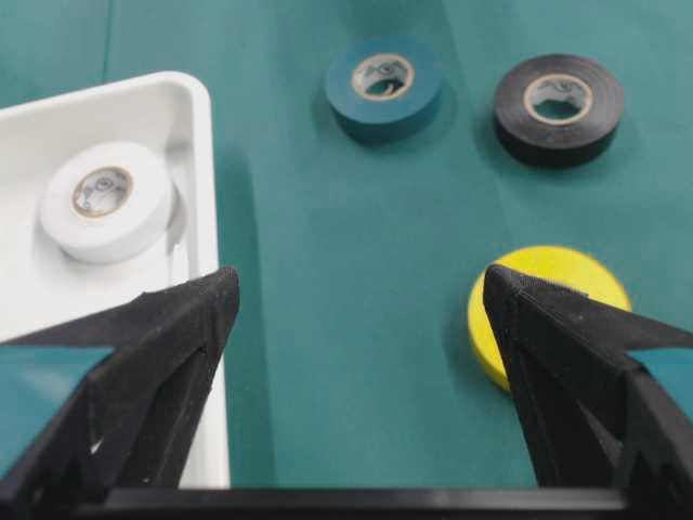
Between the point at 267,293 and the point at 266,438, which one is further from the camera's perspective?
the point at 267,293

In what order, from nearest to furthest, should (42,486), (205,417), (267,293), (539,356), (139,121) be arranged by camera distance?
(42,486) < (539,356) < (205,417) < (267,293) < (139,121)

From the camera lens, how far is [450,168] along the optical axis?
39.8 centimetres

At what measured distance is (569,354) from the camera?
11.1 centimetres

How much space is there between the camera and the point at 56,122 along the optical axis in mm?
423

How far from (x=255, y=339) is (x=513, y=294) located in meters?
0.240

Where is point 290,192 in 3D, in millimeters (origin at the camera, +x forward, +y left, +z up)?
(408, 27, 37)

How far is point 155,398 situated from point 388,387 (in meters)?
0.214

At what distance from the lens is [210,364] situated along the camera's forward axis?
0.495 ft

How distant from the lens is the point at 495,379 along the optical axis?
1.072ft

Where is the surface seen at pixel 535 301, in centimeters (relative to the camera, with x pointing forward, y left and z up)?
(12.9, -3.7, -0.9)

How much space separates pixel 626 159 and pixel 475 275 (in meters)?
0.110

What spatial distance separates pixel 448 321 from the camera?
0.351 metres

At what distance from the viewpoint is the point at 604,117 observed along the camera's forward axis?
1.232 feet

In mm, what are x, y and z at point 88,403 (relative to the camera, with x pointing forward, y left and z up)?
(95, 34, -21)

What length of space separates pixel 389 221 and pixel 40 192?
0.226 meters

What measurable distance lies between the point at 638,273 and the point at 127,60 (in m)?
0.366

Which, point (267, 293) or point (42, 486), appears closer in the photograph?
point (42, 486)

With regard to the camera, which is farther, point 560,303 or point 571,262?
point 571,262

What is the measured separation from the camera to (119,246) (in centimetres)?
38.7

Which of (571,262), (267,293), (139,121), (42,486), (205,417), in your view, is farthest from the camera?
(139,121)

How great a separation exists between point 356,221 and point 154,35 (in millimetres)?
230

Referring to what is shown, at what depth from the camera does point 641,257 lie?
1.152ft
